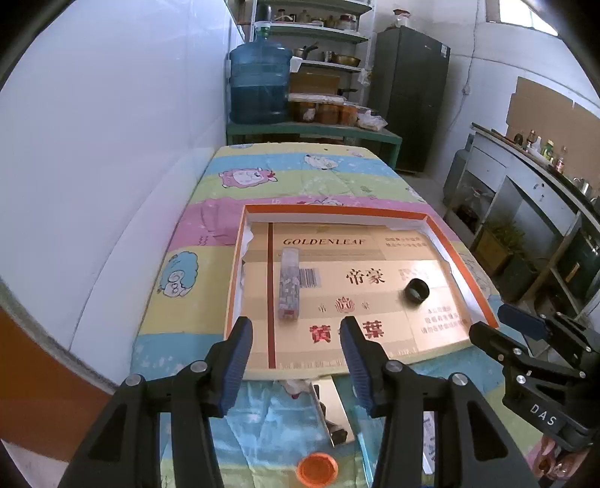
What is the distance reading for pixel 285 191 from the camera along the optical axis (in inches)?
16.34

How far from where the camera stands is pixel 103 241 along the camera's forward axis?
15.4cm

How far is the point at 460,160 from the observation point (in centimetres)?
126.4

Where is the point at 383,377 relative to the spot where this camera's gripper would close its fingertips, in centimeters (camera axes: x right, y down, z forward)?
(3.1, 0.6, -6.0)

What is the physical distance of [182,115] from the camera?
1.065ft

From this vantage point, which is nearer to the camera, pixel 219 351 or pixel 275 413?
pixel 219 351

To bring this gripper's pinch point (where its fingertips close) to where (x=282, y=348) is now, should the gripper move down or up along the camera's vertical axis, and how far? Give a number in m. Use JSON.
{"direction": "down", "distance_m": 0.045}

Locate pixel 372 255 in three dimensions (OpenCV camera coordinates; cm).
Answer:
(10.1, -0.9, 29.6)

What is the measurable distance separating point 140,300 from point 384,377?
0.830 feet

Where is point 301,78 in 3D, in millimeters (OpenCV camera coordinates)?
(21, -844, 813)

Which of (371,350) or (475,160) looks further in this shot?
(475,160)

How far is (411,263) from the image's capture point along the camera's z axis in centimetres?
28.9

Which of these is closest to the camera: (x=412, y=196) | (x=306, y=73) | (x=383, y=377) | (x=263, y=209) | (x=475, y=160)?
(x=383, y=377)

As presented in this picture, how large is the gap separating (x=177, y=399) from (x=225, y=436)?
12.8 centimetres

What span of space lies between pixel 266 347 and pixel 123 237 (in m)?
0.185

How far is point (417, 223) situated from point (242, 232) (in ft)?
0.924

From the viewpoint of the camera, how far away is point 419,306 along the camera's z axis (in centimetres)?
24.2

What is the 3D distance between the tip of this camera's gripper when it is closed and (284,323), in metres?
0.095

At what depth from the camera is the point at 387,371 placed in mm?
71

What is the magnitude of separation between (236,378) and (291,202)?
1.113 feet

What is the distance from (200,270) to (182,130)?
0.284 m

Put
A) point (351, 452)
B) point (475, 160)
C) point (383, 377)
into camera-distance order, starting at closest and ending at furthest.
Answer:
point (383, 377) → point (351, 452) → point (475, 160)

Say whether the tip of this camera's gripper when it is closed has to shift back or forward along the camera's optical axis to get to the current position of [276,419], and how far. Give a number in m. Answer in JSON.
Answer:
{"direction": "forward", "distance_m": 0.024}

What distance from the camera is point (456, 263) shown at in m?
0.274

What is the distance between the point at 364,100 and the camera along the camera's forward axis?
164.5cm

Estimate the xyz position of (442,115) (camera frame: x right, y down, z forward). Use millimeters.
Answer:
(1447, -1458, 1600)

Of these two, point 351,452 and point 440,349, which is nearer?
point 351,452
